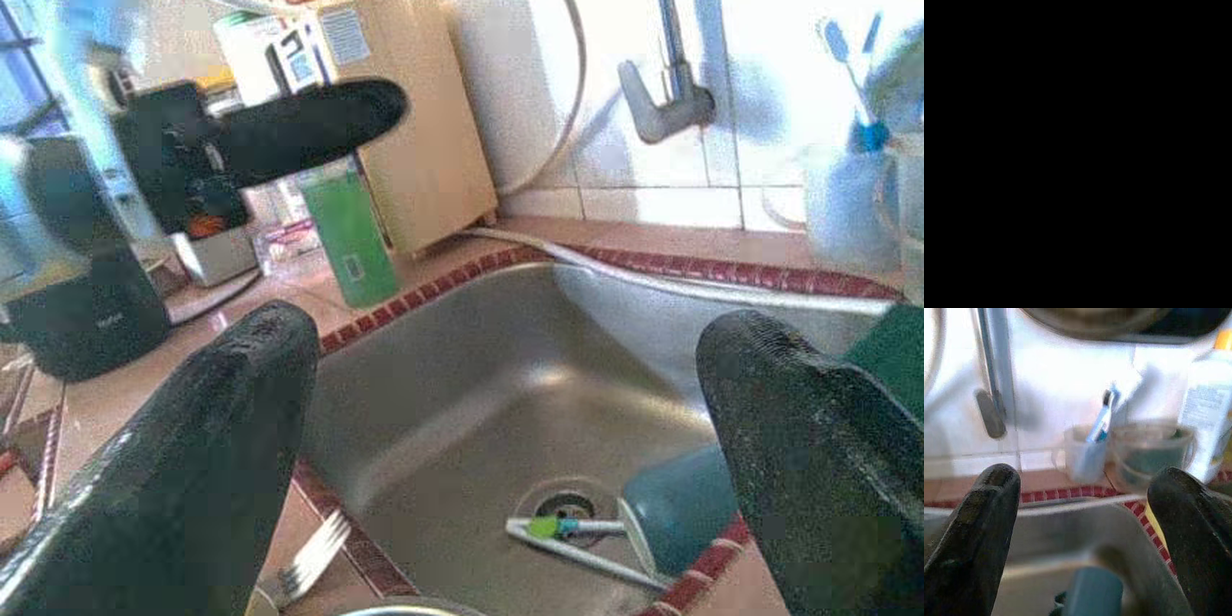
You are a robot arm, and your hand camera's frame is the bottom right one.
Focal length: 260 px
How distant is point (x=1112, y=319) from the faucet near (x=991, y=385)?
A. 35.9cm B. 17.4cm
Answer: B. 17.4cm
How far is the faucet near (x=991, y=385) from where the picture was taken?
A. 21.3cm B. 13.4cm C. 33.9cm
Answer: C. 33.9cm
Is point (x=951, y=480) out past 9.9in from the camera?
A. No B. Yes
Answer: B. Yes
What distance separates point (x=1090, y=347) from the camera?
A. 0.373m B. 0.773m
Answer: A. 0.373m
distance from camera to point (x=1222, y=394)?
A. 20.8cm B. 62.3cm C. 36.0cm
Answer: C. 36.0cm
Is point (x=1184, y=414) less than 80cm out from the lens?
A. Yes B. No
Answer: A. Yes
